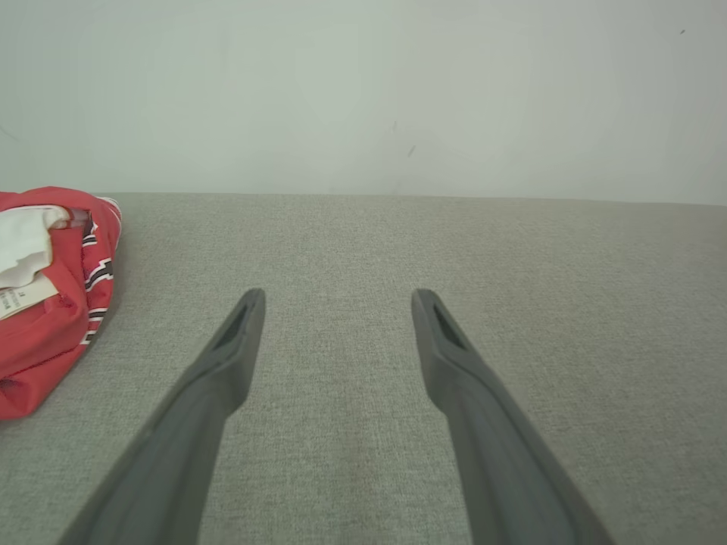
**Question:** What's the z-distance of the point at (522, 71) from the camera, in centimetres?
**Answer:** From the lens, the point at (522, 71) is about 52.8 cm away.

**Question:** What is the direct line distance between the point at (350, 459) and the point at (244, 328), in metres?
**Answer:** The distance from the point at (350, 459) to the point at (244, 328) is 0.114 m.

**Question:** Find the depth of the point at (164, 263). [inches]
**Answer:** From the viewpoint of this photo, the point at (164, 263) is 10.5 in away.

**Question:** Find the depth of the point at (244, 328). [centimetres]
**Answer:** The point at (244, 328) has a depth from the camera of 8.7 cm.

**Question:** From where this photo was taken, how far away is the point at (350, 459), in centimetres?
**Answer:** The camera sees the point at (350, 459) at a depth of 17.2 cm.

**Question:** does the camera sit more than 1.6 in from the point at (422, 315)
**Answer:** Yes

